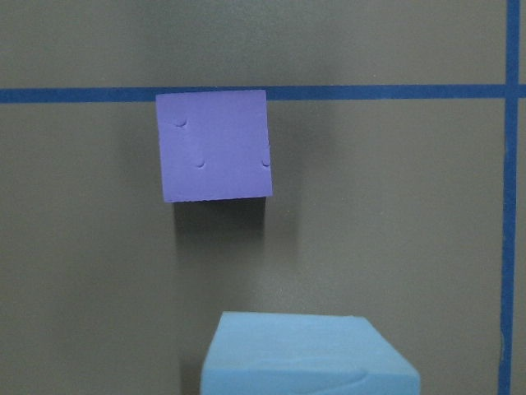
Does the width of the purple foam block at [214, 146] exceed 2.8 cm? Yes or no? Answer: Yes.
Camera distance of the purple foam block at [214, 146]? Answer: About 21.1 cm from the camera.
